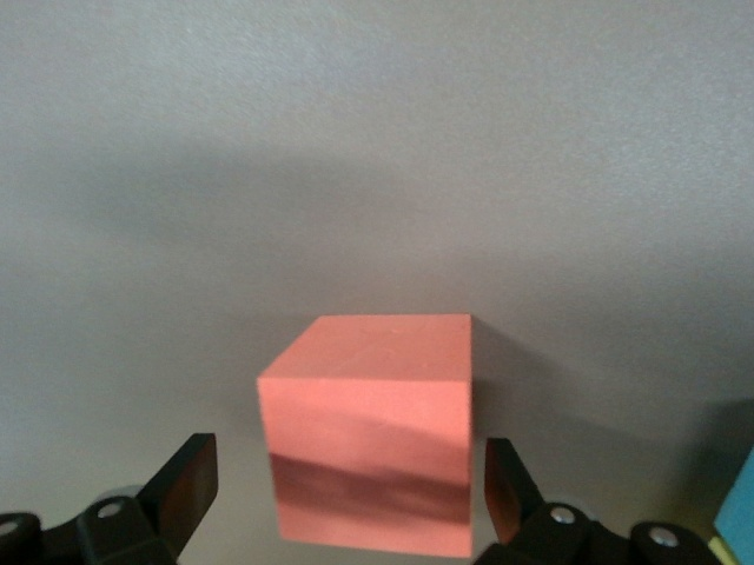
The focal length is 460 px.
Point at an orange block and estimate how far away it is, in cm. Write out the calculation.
Position in the image: (365, 400)
Edges: (265, 436), (470, 435)
Apparent size = sqrt((470 - 265)^2 + (436 - 435)^2) = 205 px
True size: about 6.0 cm
Depth = focal length * true size / apparent size = 460 * 6.0 / 205 = 13.5 cm
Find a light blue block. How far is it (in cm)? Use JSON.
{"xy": [734, 523], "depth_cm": 16.8}
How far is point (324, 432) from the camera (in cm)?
13.2
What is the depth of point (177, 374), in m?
0.210
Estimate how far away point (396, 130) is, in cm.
16.5
